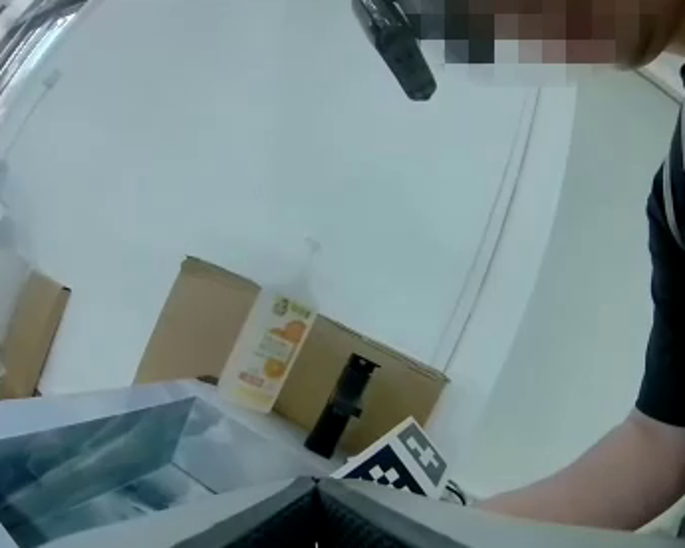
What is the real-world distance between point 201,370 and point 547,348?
2.727 feet

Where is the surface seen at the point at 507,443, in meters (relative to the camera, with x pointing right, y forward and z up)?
(0.408, 0.603, -0.388)

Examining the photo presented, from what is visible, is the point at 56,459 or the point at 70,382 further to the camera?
the point at 70,382

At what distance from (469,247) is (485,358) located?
0.227 m

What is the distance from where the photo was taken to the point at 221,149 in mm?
732

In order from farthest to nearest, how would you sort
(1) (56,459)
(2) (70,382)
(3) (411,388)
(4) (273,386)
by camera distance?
(2) (70,382), (3) (411,388), (4) (273,386), (1) (56,459)

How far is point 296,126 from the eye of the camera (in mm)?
731

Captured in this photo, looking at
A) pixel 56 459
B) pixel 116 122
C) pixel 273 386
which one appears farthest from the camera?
pixel 116 122

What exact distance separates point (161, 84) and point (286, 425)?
3.650ft

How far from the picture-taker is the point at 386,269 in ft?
2.008

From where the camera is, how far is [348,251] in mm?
629

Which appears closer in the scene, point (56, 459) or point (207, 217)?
point (56, 459)

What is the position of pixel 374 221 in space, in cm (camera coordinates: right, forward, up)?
(6.7, 64.3, 11.2)

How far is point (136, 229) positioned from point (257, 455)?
663 mm

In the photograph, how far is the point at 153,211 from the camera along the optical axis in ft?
2.307

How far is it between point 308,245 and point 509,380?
57.0cm

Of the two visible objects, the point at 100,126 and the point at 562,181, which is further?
the point at 100,126

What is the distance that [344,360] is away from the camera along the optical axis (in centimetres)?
53.7

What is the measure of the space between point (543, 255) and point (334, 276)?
0.434m

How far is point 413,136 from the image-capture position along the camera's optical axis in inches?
27.47

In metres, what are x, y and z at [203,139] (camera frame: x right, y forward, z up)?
(-0.364, 0.749, 0.377)

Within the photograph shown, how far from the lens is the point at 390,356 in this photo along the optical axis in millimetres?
535

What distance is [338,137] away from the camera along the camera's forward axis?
71.0 centimetres
